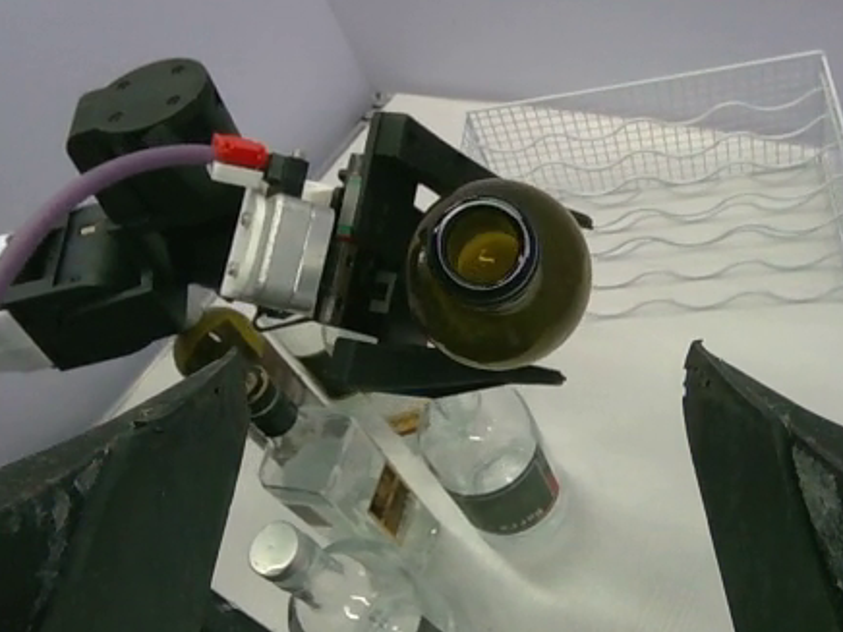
After exchanging the two side halves of this picture, would the right half contain the rack @ (714,178)?
A. no B. yes

A

After flipping this image so top swaps with bottom, is the rack @ (714,178) on the right or left?
A. left B. right

B

